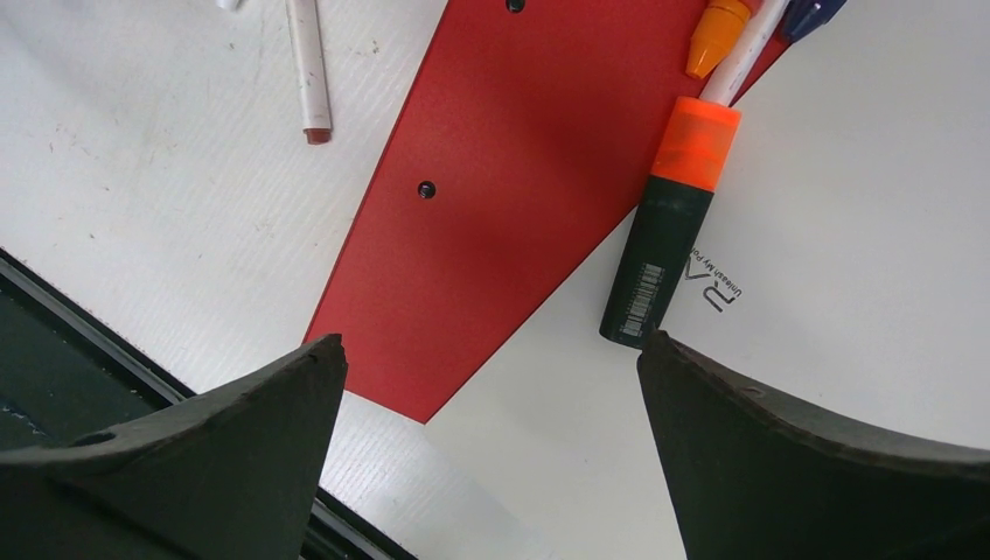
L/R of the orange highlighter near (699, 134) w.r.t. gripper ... right
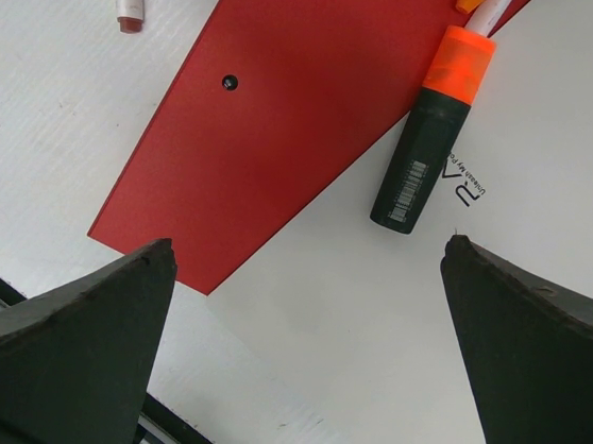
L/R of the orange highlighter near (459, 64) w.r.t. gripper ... right
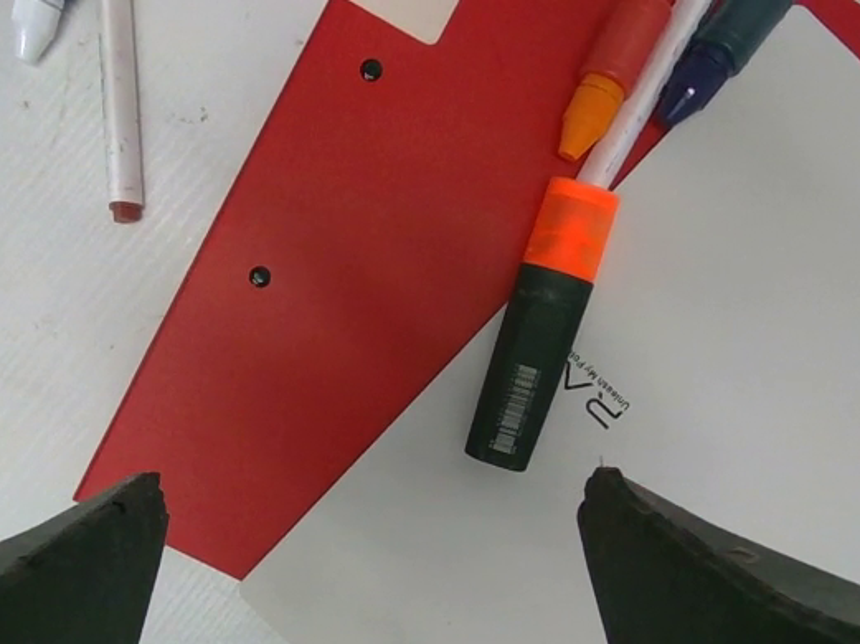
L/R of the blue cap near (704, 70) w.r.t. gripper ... right
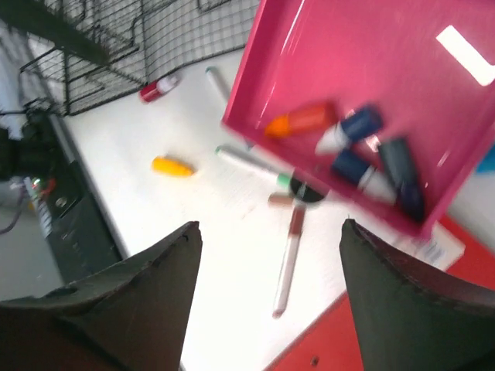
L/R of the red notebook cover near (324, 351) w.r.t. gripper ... right
